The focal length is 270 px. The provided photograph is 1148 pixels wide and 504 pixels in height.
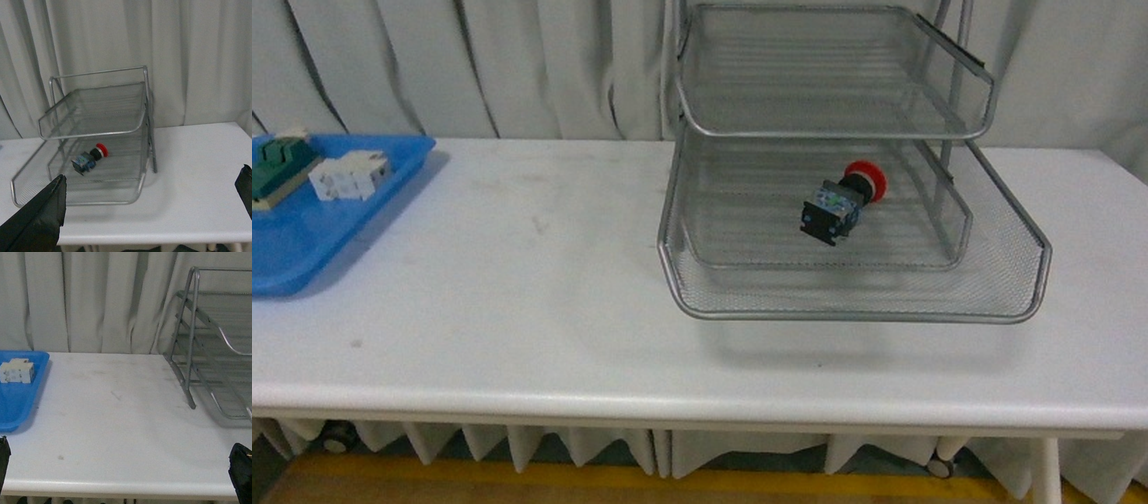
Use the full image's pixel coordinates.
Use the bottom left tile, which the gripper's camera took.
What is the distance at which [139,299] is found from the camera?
0.726m

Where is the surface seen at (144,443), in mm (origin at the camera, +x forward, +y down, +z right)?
(491, 117, 32)

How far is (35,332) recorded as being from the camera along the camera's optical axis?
29.11 inches

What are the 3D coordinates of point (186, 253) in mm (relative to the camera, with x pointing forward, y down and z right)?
(656, -290, 139)

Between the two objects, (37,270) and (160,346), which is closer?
(37,270)

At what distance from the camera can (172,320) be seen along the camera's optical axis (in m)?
0.760

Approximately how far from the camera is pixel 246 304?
71.4cm

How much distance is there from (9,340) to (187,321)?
49.0 cm

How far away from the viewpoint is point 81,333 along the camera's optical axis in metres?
0.767

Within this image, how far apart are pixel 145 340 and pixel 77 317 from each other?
0.207 meters

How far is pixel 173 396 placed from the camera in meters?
0.637

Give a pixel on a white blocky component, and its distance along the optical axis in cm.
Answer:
(16, 371), 60.9 cm

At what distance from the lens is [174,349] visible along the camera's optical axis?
0.786m

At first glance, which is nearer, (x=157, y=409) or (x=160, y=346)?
(x=157, y=409)

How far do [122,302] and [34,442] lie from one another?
42.5 cm

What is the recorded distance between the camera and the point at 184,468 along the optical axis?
45.0cm

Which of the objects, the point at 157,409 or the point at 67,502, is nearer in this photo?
the point at 157,409

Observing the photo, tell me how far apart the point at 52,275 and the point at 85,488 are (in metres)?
0.508
